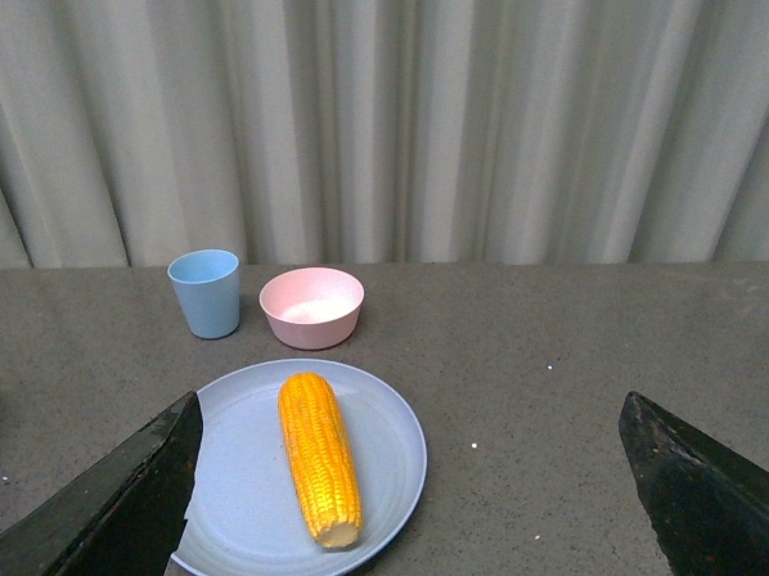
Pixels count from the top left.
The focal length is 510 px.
**For a straight-on approach to the corn at pixel 320,458, what lateral and vertical repositioning does the gripper need first? Answer in a sentence.**
To center the corn at pixel 320,458 on the tool axis, the gripper moves 3.6 cm to the left and 22.6 cm down.

**How far must I push the gripper forward so the fingertips line up with the corn at pixel 320,458? Answer in a sentence.**
The remaining forward travel before the fingers are even with the corn at pixel 320,458 is 18.8 cm.

**if the hand moves 40 cm straight ahead, does it still fall short of the plate at pixel 383,478
True or false?**
false

